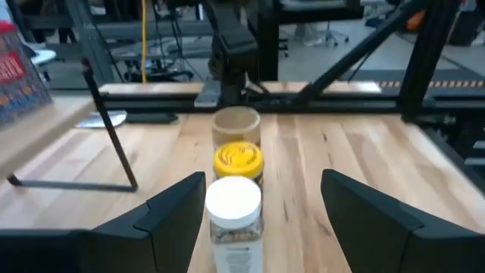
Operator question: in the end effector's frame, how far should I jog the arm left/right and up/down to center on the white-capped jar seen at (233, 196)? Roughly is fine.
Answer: Left: 2 centimetres and down: 6 centimetres.
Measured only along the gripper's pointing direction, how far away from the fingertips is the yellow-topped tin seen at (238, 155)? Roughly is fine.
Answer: ~12 centimetres.
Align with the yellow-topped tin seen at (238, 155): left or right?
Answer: Left.
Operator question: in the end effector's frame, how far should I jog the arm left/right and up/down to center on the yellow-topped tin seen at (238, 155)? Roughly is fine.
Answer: Left: 2 centimetres and down: 4 centimetres.
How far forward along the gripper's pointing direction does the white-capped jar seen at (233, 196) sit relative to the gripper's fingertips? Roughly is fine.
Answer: ~8 centimetres.
